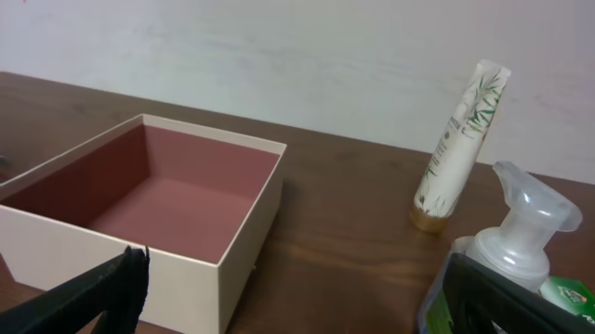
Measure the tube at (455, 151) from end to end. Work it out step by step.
Physical size: about 20.5 cm
Edge pixels: (421, 229), (495, 63)
Size in pixels = sqrt((495 - 421)^2 + (229 - 63)^2) = 182 px
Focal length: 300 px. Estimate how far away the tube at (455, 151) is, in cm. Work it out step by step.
Distance = focal length * physical size / size in pixels = 300 * 20.5 / 182 = 33.8 cm
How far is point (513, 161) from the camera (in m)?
0.564
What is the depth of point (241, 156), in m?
0.365
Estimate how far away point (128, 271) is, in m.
0.083
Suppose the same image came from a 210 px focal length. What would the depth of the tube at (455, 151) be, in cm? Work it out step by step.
Distance = focal length * physical size / size in pixels = 210 * 20.5 / 182 = 23.7 cm
